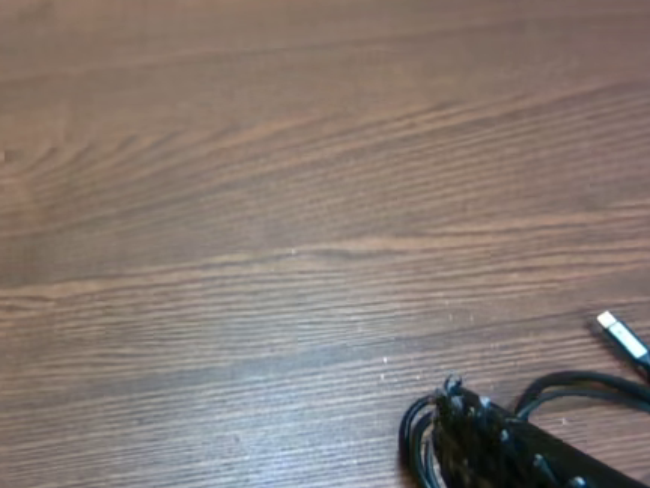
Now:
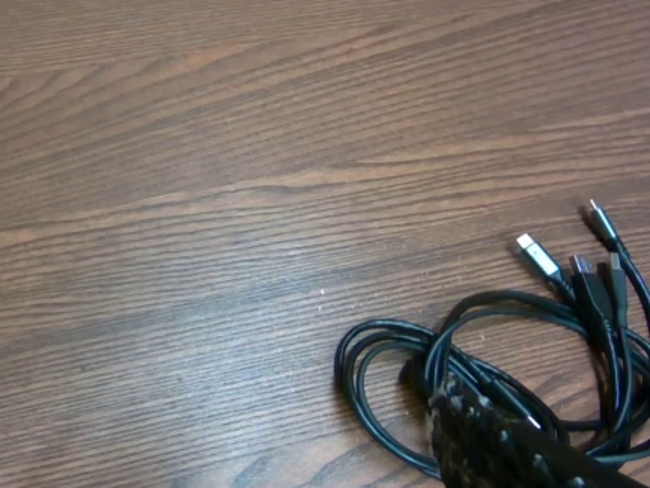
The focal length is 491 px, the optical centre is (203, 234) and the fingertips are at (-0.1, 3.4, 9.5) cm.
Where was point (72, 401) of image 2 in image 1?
[128, 454]
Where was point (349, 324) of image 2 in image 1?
[415, 396]
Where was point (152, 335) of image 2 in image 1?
[211, 392]
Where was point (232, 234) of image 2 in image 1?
[293, 296]
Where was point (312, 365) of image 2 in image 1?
[375, 436]
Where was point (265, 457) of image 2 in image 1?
out of view
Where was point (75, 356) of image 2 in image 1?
[133, 408]
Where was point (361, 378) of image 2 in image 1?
[430, 454]
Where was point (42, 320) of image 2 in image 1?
[103, 369]
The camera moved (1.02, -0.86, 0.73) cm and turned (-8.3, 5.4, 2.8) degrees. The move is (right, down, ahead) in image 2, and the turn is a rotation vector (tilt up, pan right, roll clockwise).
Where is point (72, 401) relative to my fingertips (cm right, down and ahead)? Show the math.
Match in image 1: (128, 454)
Lens distortion: small
Without the rotation = (128, 454) rotated by (8.3, -5.4, -2.8) degrees = (94, 381)
Disparity in x = 94 - 72 = 22 px
Pixels from centre = 94 - 203 = -109 px
Depth = (focal length × move right - pixels from centre × move ahead) / disparity = (491 × 1.02 - (-109) × 0.73) / 22 = (500.82 - (-79.57)) / 22 = 580.39 / 22 = 26.4 cm
Right of the camera = (x - centre x) × depth / focal length = (72 - 203) × 26.4 / 491 = -7.0 cm
Down from the camera = (y - centre y) × depth / focal length = (401 - 234) × 26.4 / 491 = 9.0 cm
Offset = (right, down, depth) - fingertips = (-7.0, 9.0, 26.4) - (-0.1, 3.4, 9.5) = (-6.9, 5.6, 16.9) cm
Between the fingers? no
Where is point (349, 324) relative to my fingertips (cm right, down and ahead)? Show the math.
Match in image 1: (415, 396)
Lens distortion: small
Without the rotation = (415, 396) rotated by (8.3, -5.4, -2.8) degrees = (361, 307)
Disparity in y = 307 - 324 = -17 px
Pixels from centre = 307 - 234 = 73 px
Depth = (focal length × move down - pixels from centre × move ahead) / disparity = (491 × (-0.86) - 73 × 0.73) / (-17) = (-422.26 - 53.29) / (-17) = -475.55 / (-17) = 28.0 cm
Right of the camera = (x - centre x) × depth / focal length = (349 - 203) × 28.0 / 491 = 8.3 cm
Down from the camera = (y - centre y) × depth / focal length = (324 - 234) × 28.0 / 491 = 5.1 cm
Offset = (right, down, depth) - fingertips = (8.3, 5.1, 28.0) - (-0.1, 3.4, 9.5) = (8.4, 1.7, 18.5) cm
Between the fingers? no
